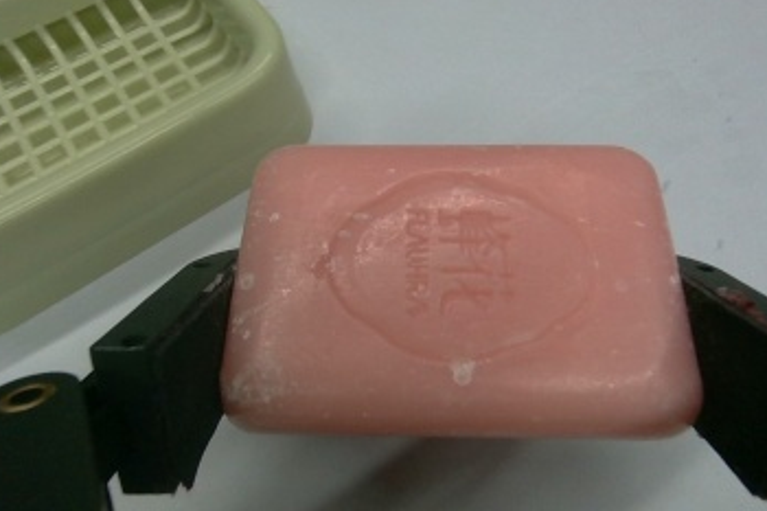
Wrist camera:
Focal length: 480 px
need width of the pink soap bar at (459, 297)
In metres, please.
0.047
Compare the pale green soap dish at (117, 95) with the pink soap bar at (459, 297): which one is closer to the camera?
pink soap bar
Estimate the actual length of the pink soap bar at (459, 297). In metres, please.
0.071
